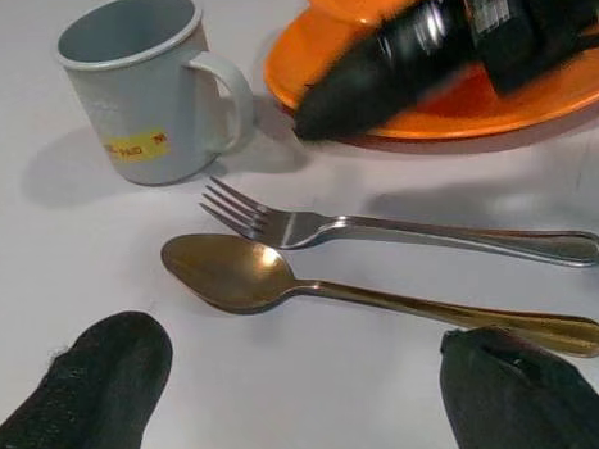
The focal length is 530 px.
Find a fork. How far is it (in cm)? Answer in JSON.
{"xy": [280, 228], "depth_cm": 27.0}
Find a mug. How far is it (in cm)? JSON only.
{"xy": [143, 71], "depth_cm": 25.1}
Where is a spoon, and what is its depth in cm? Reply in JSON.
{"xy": [236, 273], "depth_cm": 25.5}
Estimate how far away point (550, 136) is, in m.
0.272
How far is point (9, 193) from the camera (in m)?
0.339
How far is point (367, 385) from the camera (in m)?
0.208
